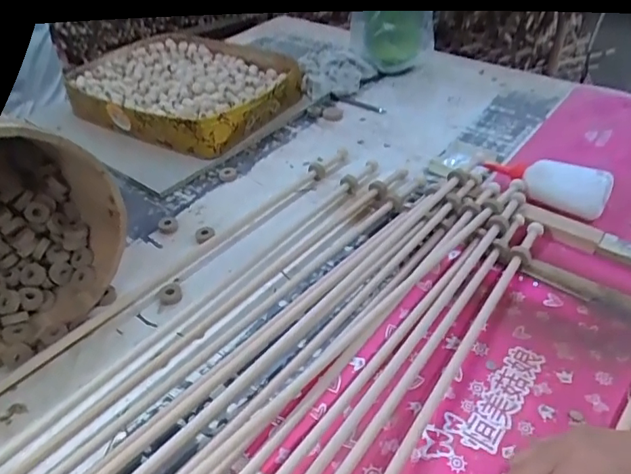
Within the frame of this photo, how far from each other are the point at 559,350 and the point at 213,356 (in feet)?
1.13

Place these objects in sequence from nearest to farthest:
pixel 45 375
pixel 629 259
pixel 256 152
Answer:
pixel 45 375 → pixel 629 259 → pixel 256 152

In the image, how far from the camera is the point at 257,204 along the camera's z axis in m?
0.71

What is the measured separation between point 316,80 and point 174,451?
714 mm

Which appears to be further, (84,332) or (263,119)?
(263,119)

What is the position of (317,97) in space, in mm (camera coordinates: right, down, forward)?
(3, -255, 940)

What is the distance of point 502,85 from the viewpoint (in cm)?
92.6

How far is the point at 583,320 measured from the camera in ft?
1.75

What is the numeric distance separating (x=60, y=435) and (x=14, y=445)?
4.0 cm

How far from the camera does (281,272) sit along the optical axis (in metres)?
0.61

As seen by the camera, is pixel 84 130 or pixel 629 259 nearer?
pixel 629 259

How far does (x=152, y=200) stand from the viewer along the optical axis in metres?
0.73

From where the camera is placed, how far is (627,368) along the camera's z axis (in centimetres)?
49.0

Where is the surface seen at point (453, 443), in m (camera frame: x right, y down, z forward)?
(0.118, 0.177, 0.439)

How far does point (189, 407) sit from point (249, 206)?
316 mm

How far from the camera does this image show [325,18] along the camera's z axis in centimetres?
179.9

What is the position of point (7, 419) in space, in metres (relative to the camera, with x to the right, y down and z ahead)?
(-0.281, 0.167, 0.469)

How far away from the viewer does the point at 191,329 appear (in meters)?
0.55

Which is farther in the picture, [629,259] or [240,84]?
[240,84]

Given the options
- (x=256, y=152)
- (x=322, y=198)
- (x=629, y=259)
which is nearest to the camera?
(x=629, y=259)

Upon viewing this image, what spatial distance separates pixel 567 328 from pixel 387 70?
67.5 cm

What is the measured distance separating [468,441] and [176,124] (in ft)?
1.92

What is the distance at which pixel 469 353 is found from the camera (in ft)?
1.66
